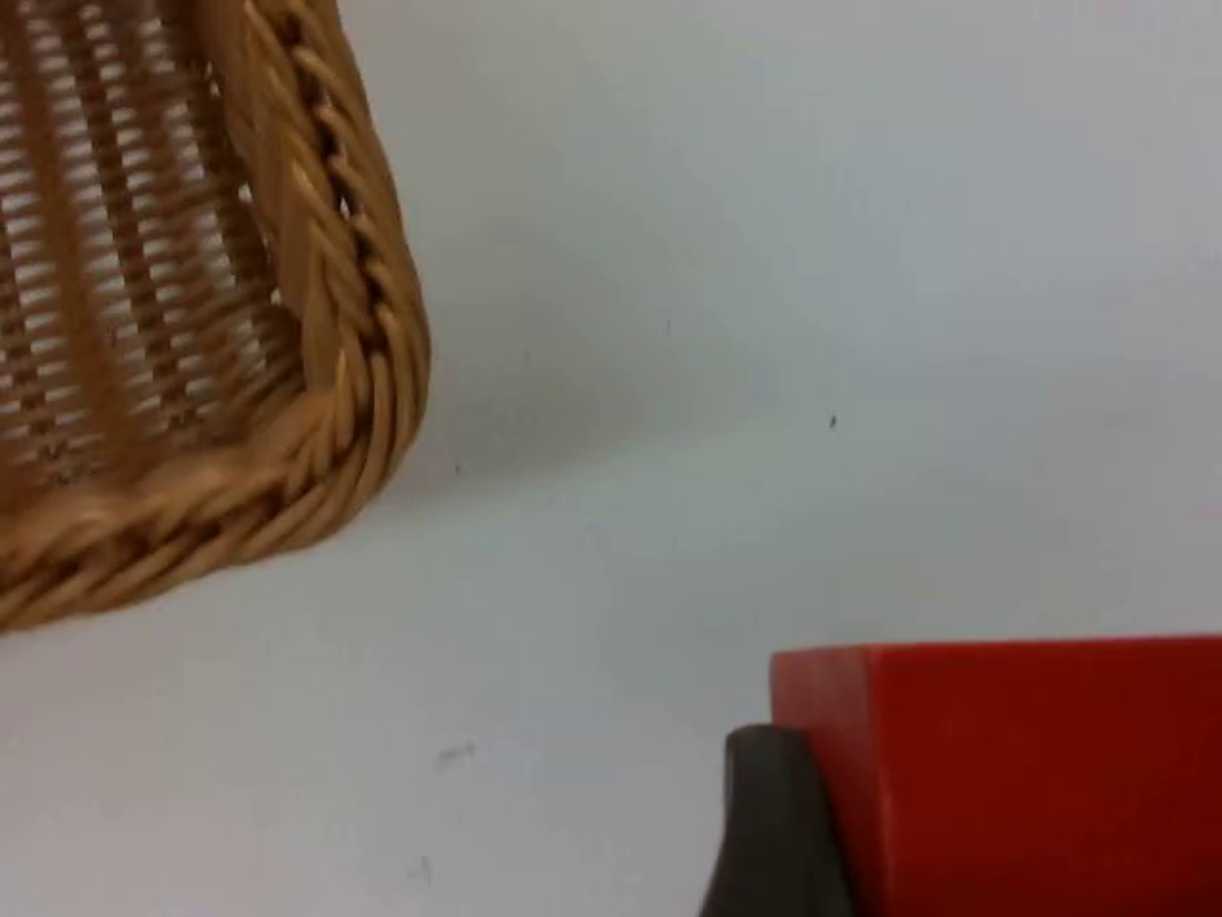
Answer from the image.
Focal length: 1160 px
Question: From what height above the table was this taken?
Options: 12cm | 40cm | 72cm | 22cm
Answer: 40cm

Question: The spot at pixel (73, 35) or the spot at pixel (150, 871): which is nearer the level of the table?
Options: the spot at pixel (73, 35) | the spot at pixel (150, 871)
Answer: the spot at pixel (150, 871)

